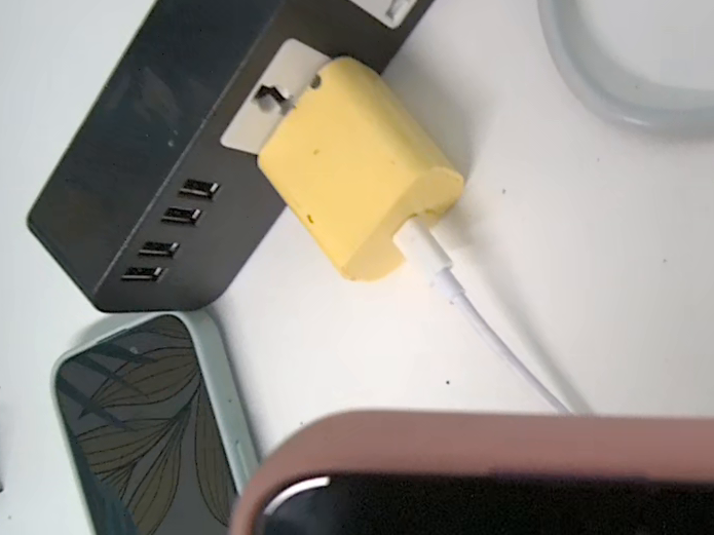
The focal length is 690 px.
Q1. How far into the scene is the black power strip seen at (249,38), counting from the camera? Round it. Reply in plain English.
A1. The camera is 8 inches from the black power strip seen at (249,38).

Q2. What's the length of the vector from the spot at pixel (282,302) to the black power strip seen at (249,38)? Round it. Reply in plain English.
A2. Approximately 3 inches.

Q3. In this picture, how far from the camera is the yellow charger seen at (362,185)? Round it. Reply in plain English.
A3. The depth is 8 inches.

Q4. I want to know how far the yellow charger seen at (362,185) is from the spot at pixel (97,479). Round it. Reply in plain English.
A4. approx 6 inches

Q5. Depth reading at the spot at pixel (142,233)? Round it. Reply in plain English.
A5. It's about 9 inches away.

